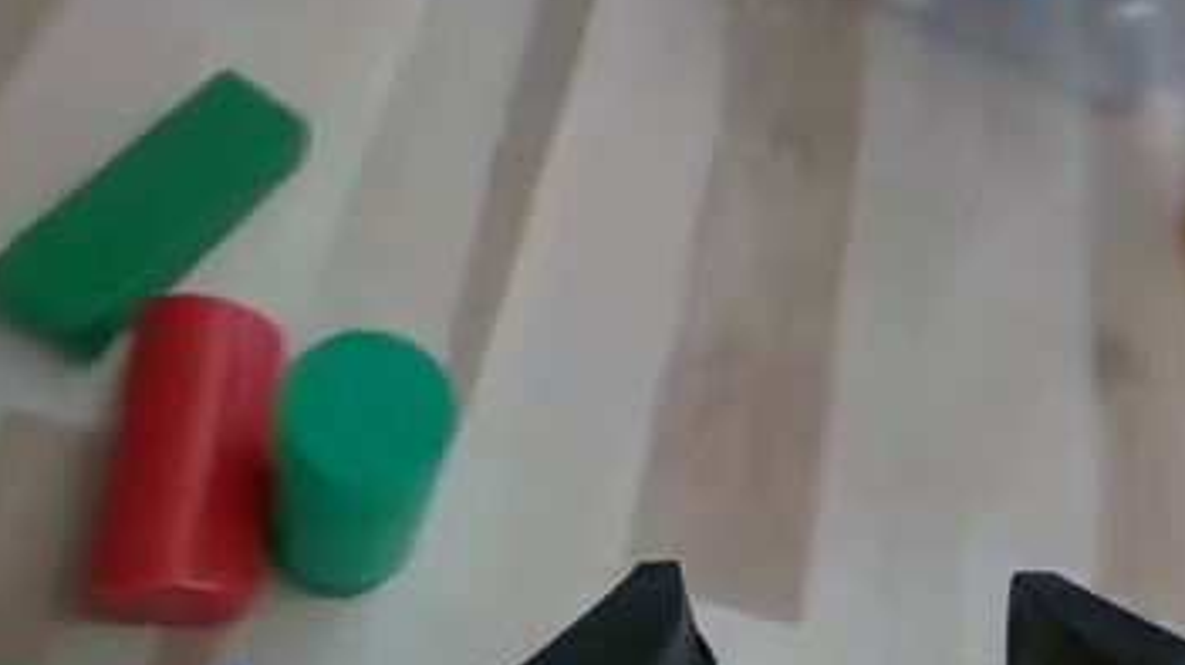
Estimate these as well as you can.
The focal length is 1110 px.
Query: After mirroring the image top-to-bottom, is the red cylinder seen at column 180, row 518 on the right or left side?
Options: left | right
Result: left
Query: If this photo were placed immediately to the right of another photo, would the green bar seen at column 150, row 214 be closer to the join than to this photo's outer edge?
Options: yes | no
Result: yes
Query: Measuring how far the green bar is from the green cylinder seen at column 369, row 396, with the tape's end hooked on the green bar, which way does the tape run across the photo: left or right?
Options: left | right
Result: right
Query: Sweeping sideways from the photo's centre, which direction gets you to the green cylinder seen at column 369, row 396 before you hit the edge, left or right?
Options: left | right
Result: left
